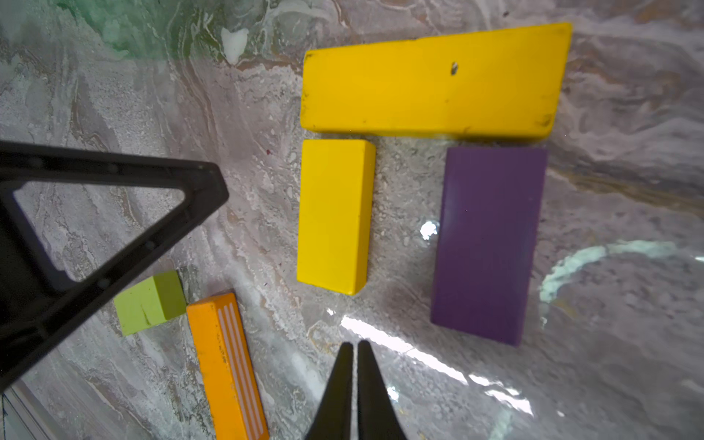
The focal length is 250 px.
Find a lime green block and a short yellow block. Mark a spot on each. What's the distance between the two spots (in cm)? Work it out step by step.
Lime green block: at (150, 303), depth ≈ 16.6 cm
Short yellow block: at (334, 213), depth ≈ 10.5 cm
Gap across the image ≈ 14.0 cm
Depth gap = 16.6 - 10.5 = 6.1 cm
Total distance = sqrt(gap across the image^2 + depth gap^2) = sqrt(14.0^2 + 6.1^2) = 15.3 cm
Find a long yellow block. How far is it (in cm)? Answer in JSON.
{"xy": [433, 83], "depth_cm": 8.5}
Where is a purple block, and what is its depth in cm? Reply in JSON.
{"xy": [488, 244], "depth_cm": 8.2}
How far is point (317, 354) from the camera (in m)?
0.133
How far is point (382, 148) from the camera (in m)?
0.109
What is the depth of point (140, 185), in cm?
8.7
